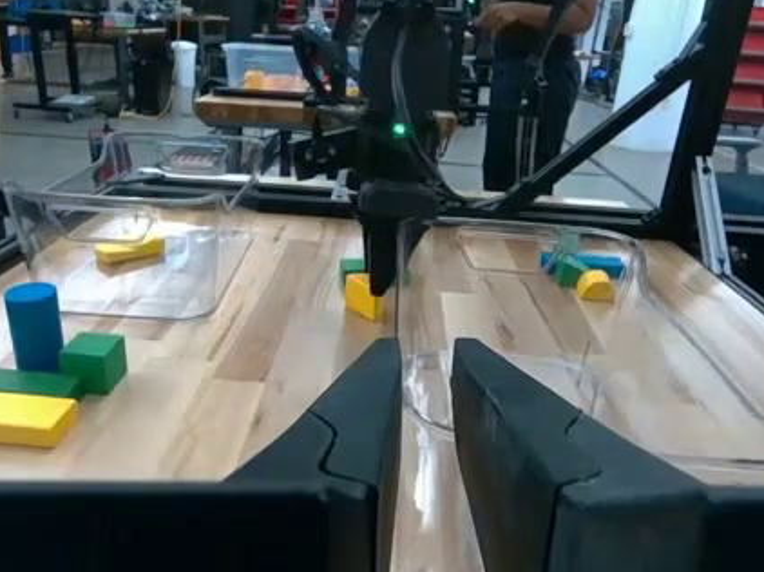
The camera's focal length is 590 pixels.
Q: Trimming the image from the bottom edge upward, which of the blue block seen at (31, 297) or the yellow block seen at (2, 417) stays visible longer?
A: the blue block
Q: Would the yellow cube seen at (114, 252) need a longer hook than the blue block seen at (31, 297) to pull it in to the camera?
A: yes
Q: Assuming identical actual sizes, which would cover more pixels: the blue block seen at (31, 297) or the yellow cube seen at (114, 252)?
A: the blue block
